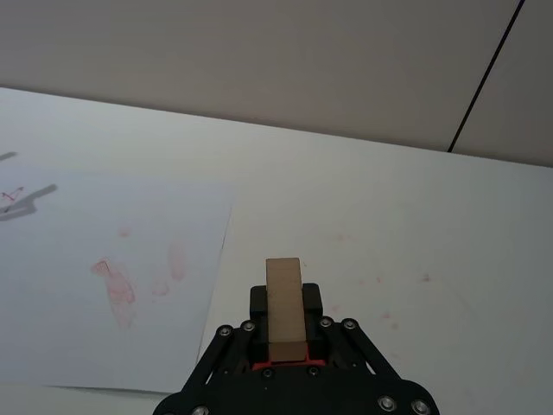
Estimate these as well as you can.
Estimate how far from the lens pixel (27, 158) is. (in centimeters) 36.6cm
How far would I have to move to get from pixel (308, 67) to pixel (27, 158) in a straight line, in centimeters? 32.7cm
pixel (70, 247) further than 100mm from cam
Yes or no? yes
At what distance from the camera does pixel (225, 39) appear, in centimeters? 38.6cm
